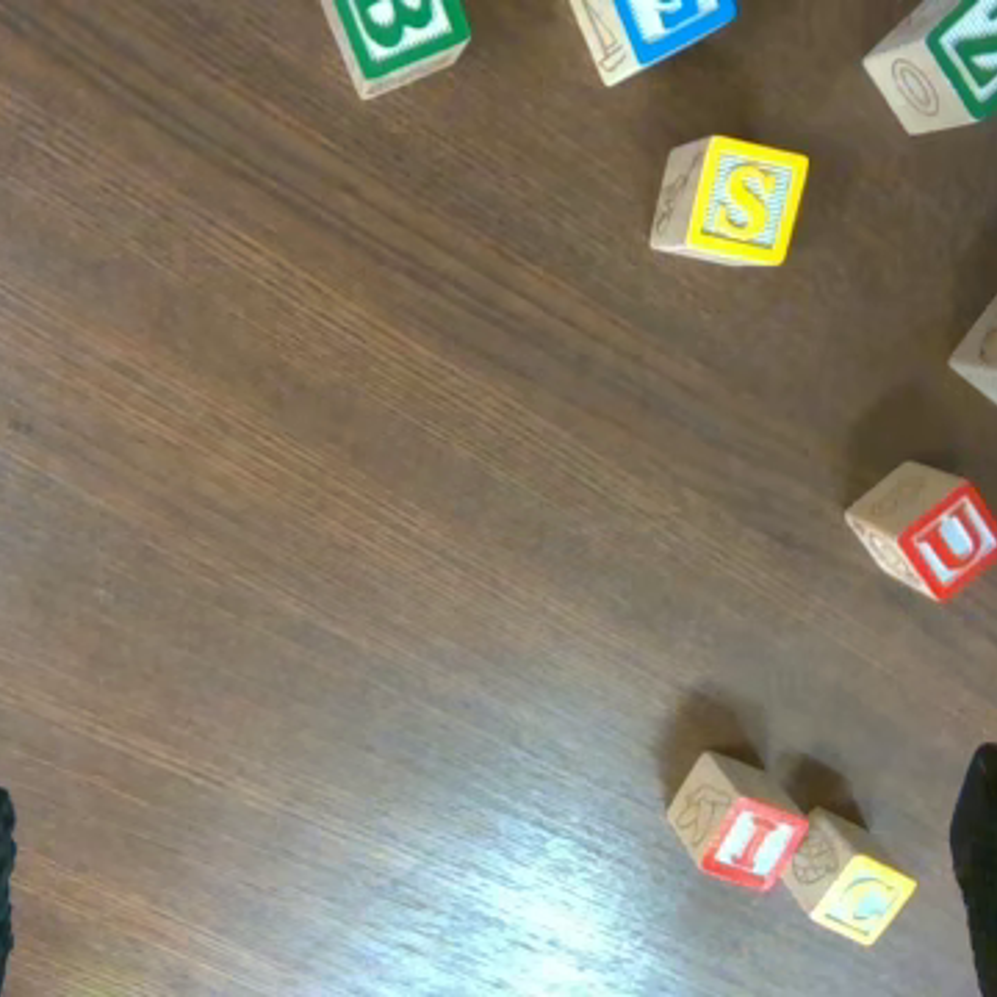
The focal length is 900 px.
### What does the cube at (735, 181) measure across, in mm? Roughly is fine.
38 mm

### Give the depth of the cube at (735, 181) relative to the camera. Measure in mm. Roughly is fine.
247 mm

